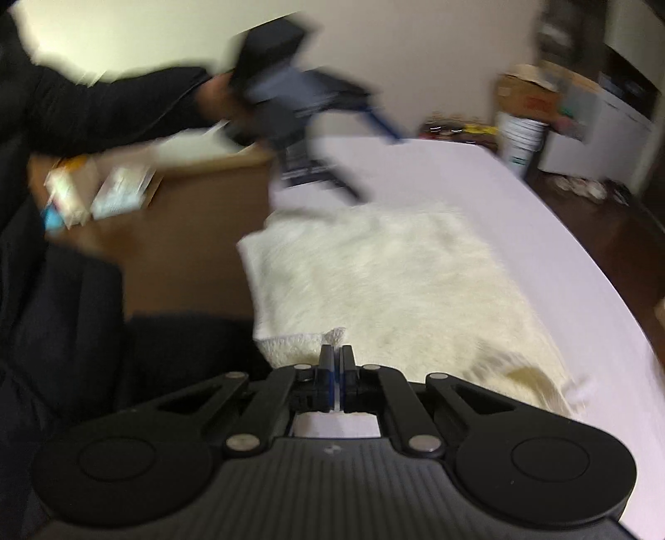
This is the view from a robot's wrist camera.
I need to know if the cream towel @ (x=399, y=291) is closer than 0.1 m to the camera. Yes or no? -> No
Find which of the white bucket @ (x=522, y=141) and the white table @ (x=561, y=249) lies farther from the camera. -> The white bucket.
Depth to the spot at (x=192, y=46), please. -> The depth is 1.128 m.
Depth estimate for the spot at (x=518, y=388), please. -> Somewhere near 0.188 m.
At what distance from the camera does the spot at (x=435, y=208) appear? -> It's roughly 0.344 m from the lens.
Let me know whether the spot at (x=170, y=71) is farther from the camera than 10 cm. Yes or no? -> Yes
